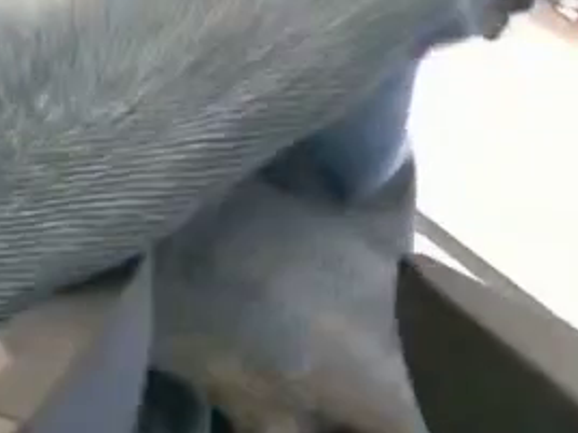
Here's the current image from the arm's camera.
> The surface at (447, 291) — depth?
9.2 cm
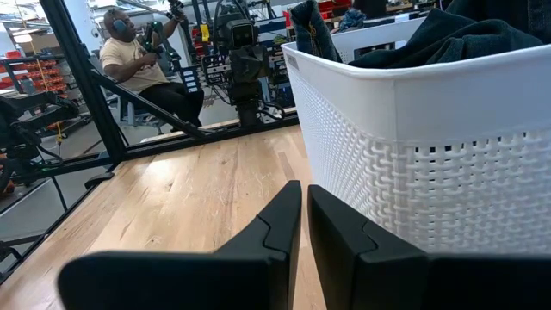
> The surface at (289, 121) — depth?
76.0 cm
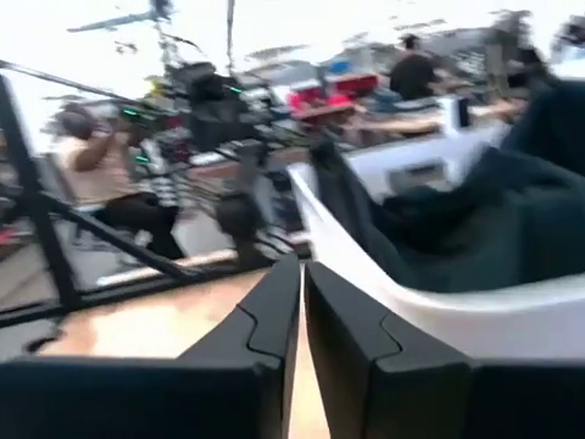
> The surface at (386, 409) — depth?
5.8 cm
